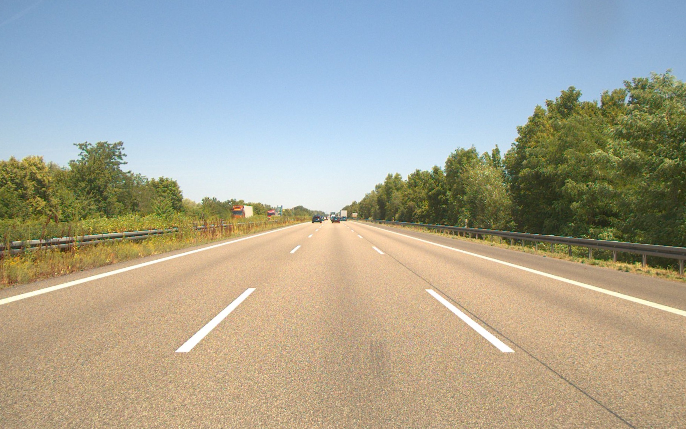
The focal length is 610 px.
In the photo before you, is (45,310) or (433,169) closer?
(45,310)

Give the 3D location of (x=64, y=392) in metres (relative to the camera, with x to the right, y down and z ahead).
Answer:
(-2.43, 1.48, 5.32)

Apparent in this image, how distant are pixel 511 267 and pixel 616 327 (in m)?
10.2

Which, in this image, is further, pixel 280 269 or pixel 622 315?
pixel 280 269

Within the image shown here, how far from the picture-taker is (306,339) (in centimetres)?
761

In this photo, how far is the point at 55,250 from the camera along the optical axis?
16.7m

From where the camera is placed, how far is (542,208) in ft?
127

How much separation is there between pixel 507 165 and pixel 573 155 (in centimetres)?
2248

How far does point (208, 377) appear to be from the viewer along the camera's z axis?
585 centimetres

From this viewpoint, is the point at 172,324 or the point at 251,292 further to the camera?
the point at 251,292

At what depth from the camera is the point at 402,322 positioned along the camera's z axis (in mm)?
8945

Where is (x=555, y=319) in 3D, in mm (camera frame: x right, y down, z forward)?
(3302, 1547, 9380)

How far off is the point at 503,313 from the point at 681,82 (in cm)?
1651

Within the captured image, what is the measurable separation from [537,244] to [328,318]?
24.6 metres

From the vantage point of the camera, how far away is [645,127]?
2252 centimetres

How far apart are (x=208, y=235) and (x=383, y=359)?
31.6 metres

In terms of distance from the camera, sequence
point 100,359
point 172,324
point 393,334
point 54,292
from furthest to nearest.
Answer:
1. point 54,292
2. point 172,324
3. point 393,334
4. point 100,359

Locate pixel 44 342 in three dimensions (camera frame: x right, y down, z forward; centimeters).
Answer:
(-361, 147, 737)

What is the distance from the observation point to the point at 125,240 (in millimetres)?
22848

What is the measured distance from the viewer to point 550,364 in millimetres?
6450

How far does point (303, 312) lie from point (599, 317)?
15.4 ft

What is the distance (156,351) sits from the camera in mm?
6905

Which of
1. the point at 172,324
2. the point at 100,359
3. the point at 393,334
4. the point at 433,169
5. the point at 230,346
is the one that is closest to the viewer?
the point at 100,359
